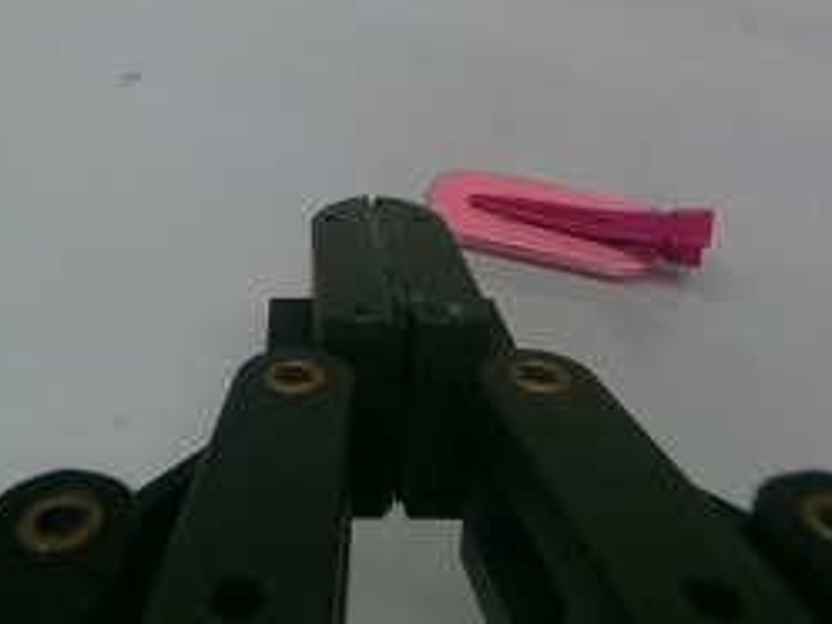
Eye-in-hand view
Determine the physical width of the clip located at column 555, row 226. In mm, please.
16 mm
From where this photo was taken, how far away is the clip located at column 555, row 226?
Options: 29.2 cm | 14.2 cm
14.2 cm
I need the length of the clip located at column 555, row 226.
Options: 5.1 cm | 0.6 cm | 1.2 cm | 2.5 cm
5.1 cm
